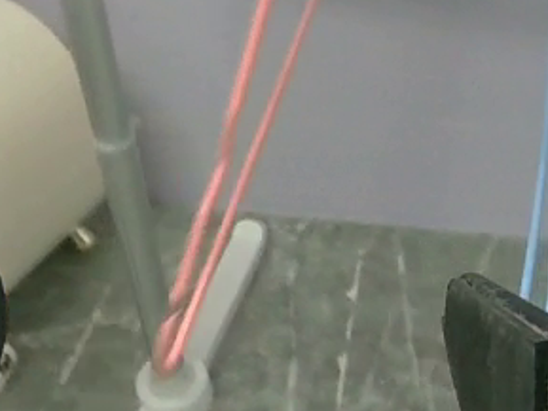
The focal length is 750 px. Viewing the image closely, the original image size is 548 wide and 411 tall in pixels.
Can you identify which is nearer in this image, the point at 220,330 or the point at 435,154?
the point at 220,330

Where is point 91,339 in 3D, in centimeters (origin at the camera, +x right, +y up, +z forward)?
(-15.7, -11.6, 63.9)

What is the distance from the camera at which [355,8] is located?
596 mm

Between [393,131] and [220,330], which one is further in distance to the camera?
[393,131]

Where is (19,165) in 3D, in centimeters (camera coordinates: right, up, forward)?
(-19.1, 3.0, 55.4)

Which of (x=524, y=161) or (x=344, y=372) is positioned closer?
(x=344, y=372)

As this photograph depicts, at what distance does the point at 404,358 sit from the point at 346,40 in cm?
26.5

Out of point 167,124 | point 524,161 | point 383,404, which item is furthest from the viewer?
point 167,124

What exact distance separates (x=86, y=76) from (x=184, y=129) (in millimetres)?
322

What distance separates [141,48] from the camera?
657 mm

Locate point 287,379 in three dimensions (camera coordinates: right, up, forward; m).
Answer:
(0.010, -0.140, 0.600)

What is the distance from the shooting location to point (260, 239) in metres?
0.691

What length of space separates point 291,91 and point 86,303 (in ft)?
0.868

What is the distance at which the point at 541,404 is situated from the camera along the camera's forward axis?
105 millimetres

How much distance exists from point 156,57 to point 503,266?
36.3cm

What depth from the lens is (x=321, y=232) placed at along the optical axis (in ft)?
2.366

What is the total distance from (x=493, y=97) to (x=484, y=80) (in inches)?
0.75

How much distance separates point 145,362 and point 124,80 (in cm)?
25.6

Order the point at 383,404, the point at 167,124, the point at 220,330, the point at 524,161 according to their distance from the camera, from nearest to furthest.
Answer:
the point at 383,404
the point at 220,330
the point at 524,161
the point at 167,124

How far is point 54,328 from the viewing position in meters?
0.650

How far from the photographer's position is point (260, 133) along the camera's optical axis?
673 millimetres

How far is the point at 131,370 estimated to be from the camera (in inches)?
24.14

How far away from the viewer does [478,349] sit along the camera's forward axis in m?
0.134
